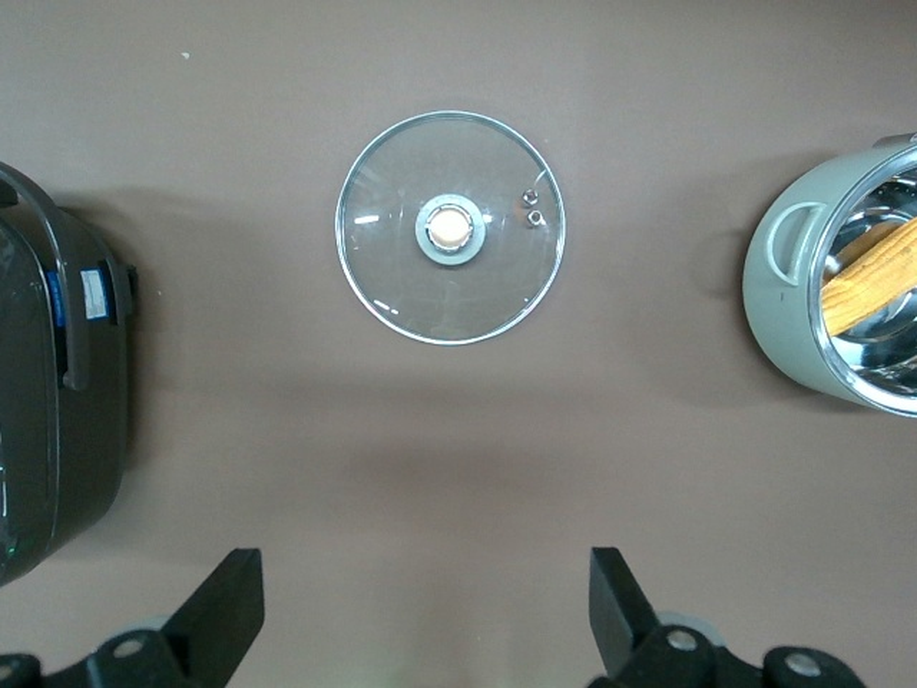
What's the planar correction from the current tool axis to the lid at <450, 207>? left: 0.3 centimetres, up: 16.8 centimetres
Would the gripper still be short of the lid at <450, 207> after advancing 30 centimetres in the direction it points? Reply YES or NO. YES
